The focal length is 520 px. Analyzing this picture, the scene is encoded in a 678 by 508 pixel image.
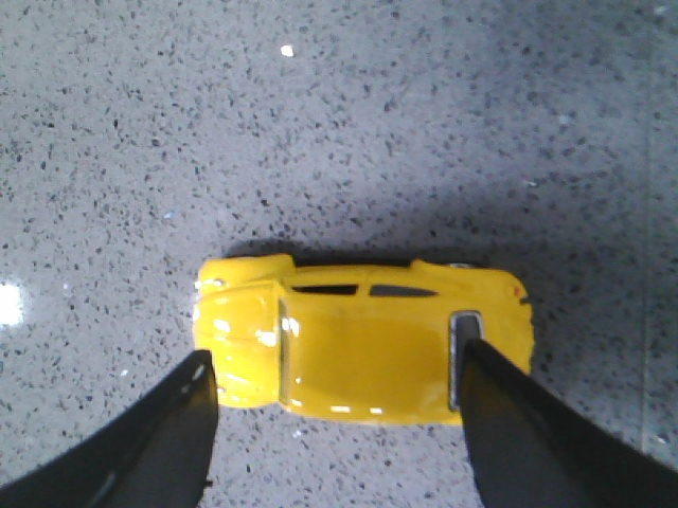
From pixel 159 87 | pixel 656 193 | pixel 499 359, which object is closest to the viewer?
pixel 499 359

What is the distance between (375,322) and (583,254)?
0.070 meters

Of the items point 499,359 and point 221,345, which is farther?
point 221,345

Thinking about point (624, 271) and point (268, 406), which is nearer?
point (624, 271)

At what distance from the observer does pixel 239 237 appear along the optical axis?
18.3cm

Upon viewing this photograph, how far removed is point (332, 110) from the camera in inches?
6.82

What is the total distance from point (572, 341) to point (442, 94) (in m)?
0.088

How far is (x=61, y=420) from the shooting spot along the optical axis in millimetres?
203

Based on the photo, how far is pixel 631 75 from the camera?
0.155 m

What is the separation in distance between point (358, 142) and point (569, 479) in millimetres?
125

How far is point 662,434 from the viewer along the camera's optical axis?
0.161 meters

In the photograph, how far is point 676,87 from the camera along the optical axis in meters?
0.153

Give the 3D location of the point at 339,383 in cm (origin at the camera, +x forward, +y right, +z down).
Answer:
(14.5, 0.1, 3.9)

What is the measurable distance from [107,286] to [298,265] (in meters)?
0.074

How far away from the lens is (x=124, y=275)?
0.632 feet

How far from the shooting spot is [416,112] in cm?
16.8

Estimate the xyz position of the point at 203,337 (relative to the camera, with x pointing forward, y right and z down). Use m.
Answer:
(0.160, -0.040, 0.029)

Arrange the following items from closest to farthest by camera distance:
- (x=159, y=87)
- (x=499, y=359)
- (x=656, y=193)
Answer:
1. (x=499, y=359)
2. (x=656, y=193)
3. (x=159, y=87)

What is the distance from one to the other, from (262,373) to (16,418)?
0.120 meters

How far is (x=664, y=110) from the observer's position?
154 mm

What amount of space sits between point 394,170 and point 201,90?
7.3cm

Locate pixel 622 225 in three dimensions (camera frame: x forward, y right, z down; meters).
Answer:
(0.159, 0.086, -0.005)
